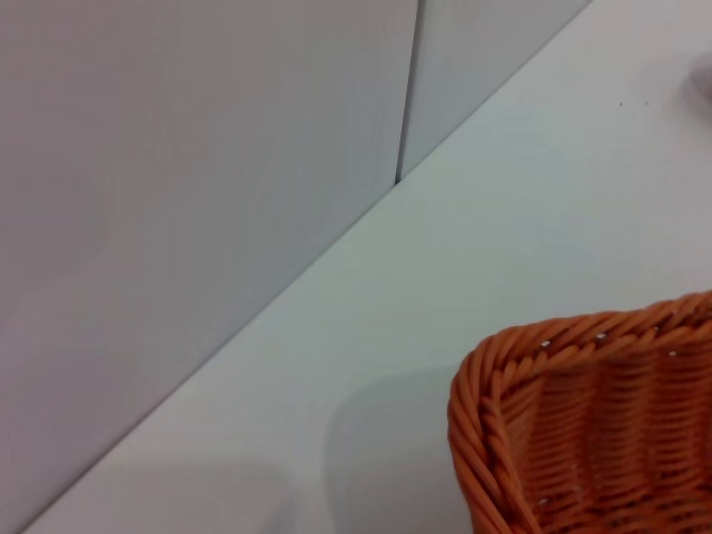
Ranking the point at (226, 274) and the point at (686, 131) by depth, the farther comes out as the point at (686, 131).
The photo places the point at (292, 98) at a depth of 0.228 meters.
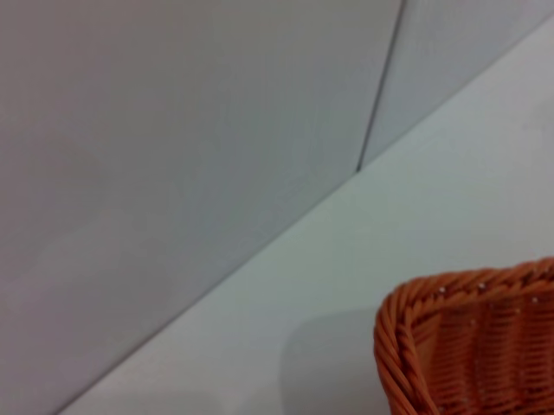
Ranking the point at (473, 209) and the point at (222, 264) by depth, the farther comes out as the point at (473, 209).
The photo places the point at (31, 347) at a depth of 0.217 meters.
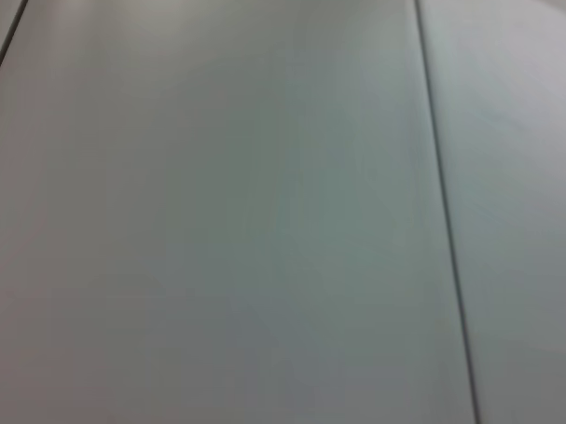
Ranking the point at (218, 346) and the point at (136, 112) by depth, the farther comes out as the point at (136, 112).
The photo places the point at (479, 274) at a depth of 0.475 meters.
